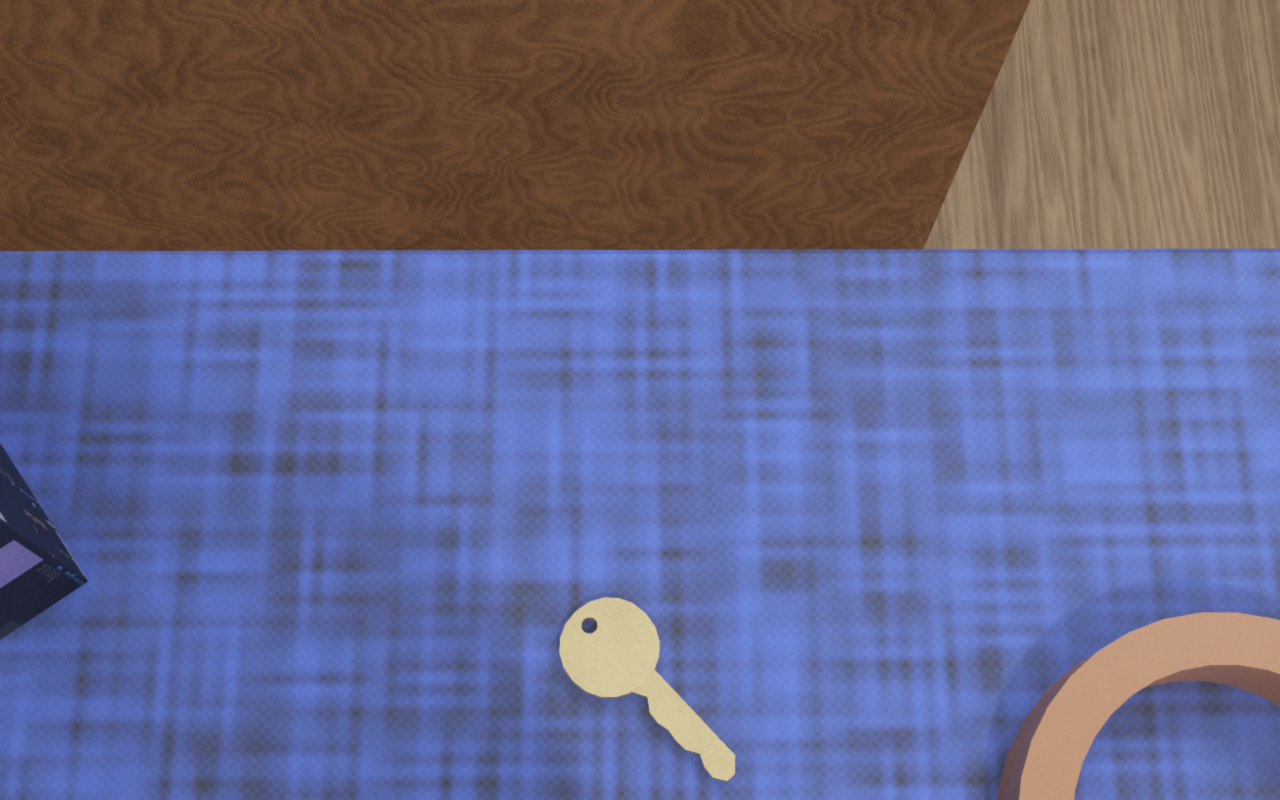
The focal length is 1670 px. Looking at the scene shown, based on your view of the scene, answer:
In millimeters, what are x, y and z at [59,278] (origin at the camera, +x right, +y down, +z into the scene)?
(-151, -32, 435)

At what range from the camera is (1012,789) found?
381 mm

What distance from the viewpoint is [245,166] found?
118.9 cm

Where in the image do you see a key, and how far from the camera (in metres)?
(631, 670), 0.401 metres

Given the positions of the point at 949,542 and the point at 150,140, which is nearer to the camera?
the point at 949,542

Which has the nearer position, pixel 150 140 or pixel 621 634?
pixel 621 634

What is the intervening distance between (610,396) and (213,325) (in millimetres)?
104

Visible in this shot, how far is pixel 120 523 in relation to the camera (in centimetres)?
41.5

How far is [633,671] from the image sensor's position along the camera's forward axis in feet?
1.315

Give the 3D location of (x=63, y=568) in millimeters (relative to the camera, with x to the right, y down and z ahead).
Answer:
(-136, 40, 393)

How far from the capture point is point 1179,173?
55.64 inches

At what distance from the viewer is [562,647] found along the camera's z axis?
1.320ft

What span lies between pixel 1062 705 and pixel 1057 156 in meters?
1.105

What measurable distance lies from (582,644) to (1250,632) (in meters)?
0.156

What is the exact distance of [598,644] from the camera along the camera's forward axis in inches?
15.85

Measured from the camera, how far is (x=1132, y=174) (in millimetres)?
1413

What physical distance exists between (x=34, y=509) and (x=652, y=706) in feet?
0.513

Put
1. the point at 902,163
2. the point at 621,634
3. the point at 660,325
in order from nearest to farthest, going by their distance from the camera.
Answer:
the point at 621,634, the point at 660,325, the point at 902,163
